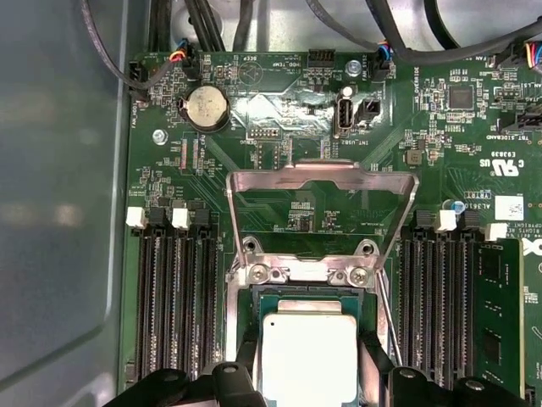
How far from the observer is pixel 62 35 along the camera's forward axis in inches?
4.69

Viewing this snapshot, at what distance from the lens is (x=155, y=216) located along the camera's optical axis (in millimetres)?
148

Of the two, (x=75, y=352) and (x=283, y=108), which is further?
(x=283, y=108)

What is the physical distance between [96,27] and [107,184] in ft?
0.213

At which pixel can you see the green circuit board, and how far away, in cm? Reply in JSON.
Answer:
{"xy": [440, 127], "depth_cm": 16.0}

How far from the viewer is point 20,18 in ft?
0.329

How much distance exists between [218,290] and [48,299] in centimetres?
6.9

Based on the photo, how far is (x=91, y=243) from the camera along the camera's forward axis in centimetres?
14.3

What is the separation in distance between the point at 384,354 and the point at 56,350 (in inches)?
4.83

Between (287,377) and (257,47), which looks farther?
(257,47)

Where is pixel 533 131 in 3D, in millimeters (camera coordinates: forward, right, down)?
(158, 125, -37)

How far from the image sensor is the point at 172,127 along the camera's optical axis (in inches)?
6.56

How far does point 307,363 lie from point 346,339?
0.020 m

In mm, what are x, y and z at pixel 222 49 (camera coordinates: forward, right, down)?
(179, -25, -86)

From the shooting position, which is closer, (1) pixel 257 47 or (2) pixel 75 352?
(2) pixel 75 352

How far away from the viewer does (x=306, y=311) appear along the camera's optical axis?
15.1cm

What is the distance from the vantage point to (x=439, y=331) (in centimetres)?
15.3

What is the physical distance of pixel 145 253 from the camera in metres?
0.160
